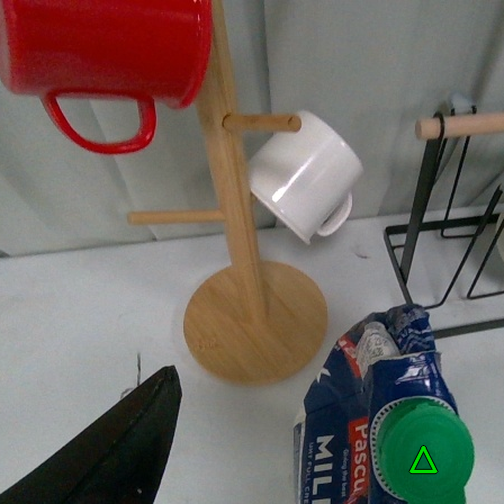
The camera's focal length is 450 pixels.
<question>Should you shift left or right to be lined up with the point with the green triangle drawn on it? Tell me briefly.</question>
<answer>From what I can see, right.</answer>
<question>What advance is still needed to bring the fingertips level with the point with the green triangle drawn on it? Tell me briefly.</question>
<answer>11 mm more.</answer>
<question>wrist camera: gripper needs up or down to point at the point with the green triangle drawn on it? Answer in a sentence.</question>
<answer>That's a move down.</answer>
